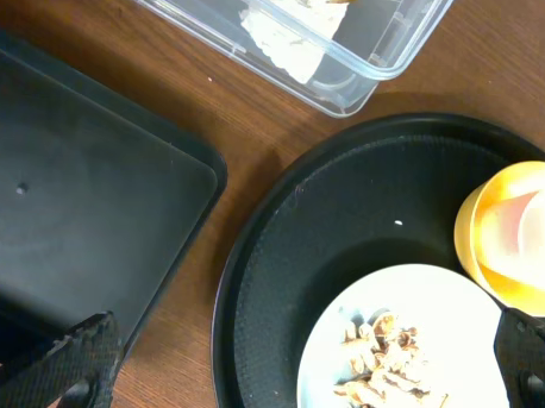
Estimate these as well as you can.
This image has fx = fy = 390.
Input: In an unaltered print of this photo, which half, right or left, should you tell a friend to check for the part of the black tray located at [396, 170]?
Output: right
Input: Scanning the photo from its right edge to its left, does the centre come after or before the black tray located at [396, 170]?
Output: after
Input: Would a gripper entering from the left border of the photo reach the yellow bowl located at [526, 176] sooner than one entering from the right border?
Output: no
